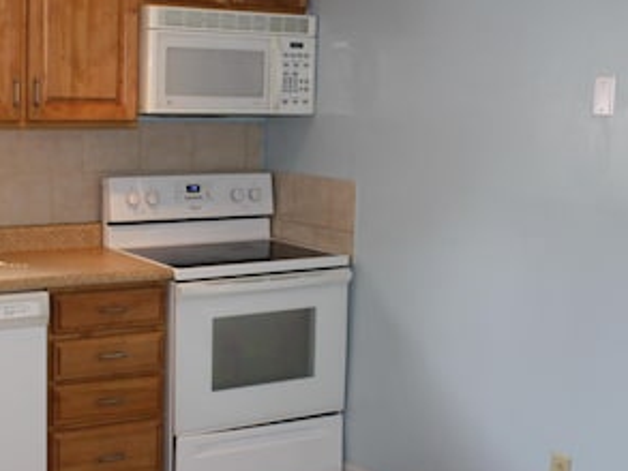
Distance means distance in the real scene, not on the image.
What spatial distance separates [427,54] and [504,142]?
47 cm

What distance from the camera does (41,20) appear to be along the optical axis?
393 centimetres

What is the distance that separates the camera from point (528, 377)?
3757 mm

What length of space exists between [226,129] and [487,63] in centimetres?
135

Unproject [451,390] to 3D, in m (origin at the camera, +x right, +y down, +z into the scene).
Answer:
(0.47, 0.53, 4.05)

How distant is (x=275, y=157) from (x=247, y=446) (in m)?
1.26

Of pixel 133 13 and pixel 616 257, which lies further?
pixel 133 13

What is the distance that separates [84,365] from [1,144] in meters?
0.93

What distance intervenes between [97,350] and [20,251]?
2.00 feet

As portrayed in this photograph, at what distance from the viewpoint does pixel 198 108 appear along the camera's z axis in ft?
14.1

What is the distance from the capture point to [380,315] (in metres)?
4.33

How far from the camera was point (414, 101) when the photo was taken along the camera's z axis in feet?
13.5

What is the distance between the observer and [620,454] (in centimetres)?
348

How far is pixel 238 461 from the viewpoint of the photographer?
4.21 metres

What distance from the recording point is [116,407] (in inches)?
158

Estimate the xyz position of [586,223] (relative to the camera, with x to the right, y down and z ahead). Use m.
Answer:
(0.80, -0.04, 3.53)

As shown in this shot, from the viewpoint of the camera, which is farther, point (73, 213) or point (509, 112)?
point (73, 213)

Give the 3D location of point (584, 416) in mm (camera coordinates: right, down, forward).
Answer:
(806, 543, 3584)

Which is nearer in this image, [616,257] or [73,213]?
[616,257]

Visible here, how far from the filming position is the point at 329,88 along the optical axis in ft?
14.8

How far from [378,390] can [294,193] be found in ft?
2.91
